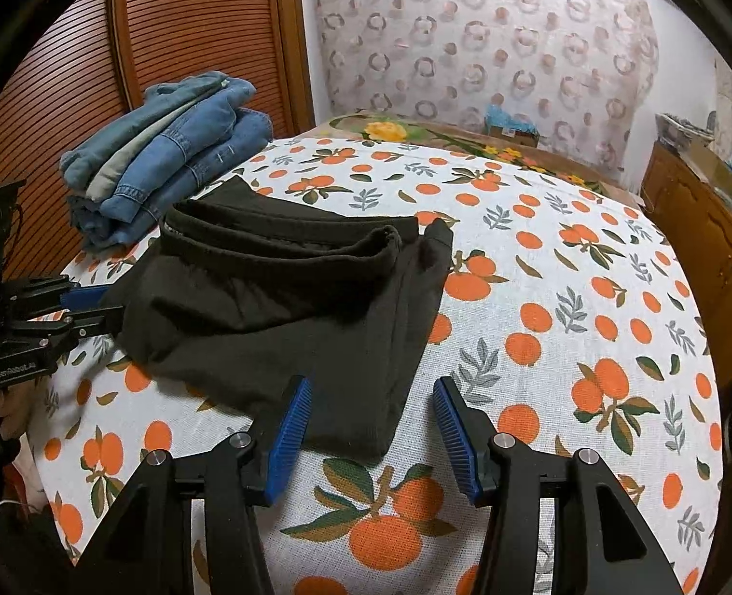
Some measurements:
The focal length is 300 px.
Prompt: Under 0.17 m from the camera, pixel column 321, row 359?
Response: Yes

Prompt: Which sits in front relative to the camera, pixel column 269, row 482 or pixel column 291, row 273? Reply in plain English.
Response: The closer one is pixel column 269, row 482.

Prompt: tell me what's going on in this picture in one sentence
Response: a dark garment lies loosely folded on a table with a fruit-print tablecloth, with a stack of folded denim behind it and black and blue grippers reaching in.

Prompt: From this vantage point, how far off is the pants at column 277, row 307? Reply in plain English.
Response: Somewhere near 0.147 m.

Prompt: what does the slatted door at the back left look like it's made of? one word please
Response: wood

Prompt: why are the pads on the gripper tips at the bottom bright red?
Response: they're not red, they're blue

